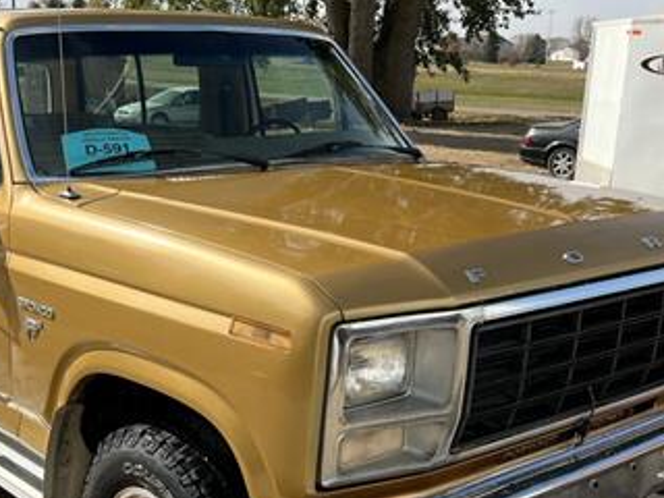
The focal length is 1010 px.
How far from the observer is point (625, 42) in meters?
11.7

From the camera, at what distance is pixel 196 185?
135 inches

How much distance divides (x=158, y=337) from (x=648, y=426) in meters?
1.59

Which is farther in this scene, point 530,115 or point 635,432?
point 530,115

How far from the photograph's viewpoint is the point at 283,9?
90.7 ft

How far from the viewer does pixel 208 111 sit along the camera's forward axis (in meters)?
4.01

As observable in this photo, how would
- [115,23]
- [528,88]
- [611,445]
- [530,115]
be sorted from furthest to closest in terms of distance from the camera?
[528,88], [530,115], [115,23], [611,445]

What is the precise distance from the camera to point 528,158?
19.6m

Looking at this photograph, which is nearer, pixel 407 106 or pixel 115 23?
pixel 115 23

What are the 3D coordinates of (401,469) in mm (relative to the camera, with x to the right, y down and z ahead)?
(175, 564, 2593)

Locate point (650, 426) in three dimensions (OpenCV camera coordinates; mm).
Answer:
(991, 561, 3305)

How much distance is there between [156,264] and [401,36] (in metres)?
27.2

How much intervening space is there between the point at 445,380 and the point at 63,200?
1.40m

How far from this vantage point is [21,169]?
338 cm

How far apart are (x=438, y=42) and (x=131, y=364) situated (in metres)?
35.8

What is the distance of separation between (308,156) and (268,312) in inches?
64.4

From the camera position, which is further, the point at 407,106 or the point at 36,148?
the point at 407,106

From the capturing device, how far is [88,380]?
313 centimetres

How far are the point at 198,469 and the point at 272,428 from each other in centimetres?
43

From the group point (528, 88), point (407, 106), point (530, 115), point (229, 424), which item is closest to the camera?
point (229, 424)

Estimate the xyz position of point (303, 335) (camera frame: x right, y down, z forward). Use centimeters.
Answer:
(-7, 21, 241)

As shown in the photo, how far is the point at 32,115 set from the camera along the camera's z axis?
3520 mm

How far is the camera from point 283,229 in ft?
9.45
